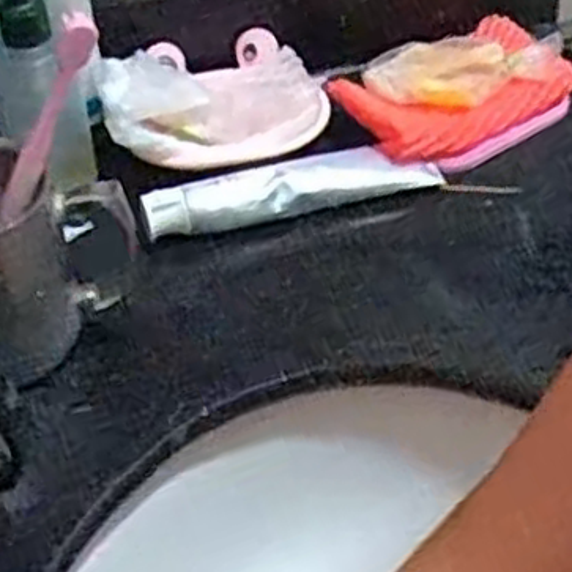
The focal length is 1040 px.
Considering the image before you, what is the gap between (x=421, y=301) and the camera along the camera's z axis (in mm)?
579

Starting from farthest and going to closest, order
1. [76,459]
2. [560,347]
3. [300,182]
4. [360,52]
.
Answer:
[360,52]
[300,182]
[560,347]
[76,459]

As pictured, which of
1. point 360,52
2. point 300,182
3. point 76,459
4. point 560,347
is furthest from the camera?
point 360,52

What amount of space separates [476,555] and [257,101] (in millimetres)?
347

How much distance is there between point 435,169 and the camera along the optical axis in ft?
2.090

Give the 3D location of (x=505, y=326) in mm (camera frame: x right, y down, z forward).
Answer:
(116, 21, 560)

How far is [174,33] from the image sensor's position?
67.7 cm

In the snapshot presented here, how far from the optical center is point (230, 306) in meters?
0.577

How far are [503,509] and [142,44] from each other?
0.407 m

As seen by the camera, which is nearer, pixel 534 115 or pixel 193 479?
pixel 193 479

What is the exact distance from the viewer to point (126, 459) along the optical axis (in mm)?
498

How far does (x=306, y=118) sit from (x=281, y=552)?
25.8 cm

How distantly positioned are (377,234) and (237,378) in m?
0.133

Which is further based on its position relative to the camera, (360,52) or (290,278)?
(360,52)

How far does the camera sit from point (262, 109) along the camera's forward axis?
2.128 feet

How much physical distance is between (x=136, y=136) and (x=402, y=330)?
0.197 metres

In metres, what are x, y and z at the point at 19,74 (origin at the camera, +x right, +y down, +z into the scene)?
(-0.150, -0.119, 0.579)

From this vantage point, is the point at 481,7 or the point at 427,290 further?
the point at 481,7

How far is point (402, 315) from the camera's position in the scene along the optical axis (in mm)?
573

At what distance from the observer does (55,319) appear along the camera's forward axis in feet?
1.723

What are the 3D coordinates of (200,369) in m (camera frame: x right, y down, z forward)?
(-0.044, 0.043, 0.545)

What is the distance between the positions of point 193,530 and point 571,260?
10.00 inches

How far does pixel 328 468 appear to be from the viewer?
582mm
